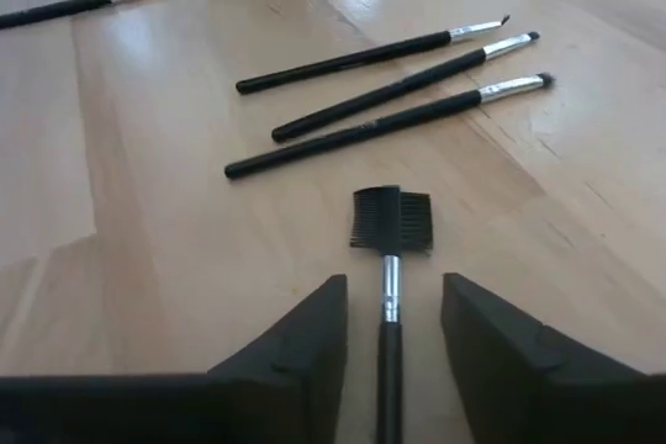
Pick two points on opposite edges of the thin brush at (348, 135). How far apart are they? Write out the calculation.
Actual size ≈ 13.6 cm
Opposite edges: (224, 172), (551, 76)
Apparent size = sqrt((551 - 224)^2 + (172 - 76)^2) = 341 px
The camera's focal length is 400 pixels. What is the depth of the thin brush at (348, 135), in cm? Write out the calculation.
Depth = focal length * actual size / apparent size = 400 * 13.6 / 341 = 16.0 cm
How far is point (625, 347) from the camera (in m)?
0.101
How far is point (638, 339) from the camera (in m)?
0.101
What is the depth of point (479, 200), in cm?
13.1
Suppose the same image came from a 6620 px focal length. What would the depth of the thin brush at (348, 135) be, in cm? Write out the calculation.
Depth = focal length * actual size / apparent size = 6620 * 13.6 / 341 = 264.0 cm
